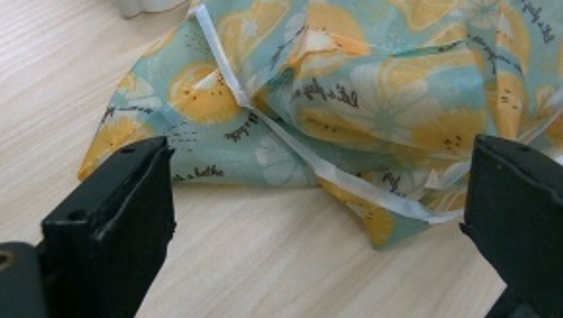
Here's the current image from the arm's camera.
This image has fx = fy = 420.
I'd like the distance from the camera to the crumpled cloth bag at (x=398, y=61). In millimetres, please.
131
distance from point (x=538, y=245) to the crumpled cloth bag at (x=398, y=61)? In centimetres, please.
7.3
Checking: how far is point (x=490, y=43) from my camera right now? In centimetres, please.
16.8
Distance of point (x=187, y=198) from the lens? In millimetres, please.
207
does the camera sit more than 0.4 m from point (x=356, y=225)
No.
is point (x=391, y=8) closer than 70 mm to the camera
No.
